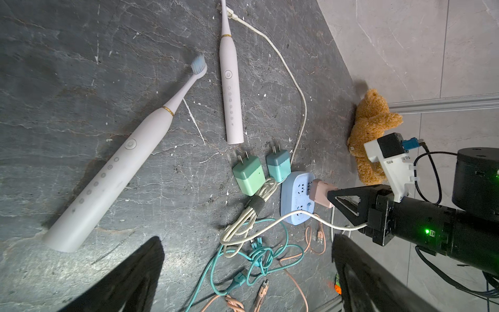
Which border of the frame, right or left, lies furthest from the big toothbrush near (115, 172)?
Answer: right
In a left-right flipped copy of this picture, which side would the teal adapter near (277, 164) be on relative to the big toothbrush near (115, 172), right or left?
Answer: left
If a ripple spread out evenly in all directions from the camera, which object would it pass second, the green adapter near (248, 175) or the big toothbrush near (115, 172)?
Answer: the green adapter
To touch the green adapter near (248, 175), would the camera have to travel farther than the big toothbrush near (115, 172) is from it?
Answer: yes
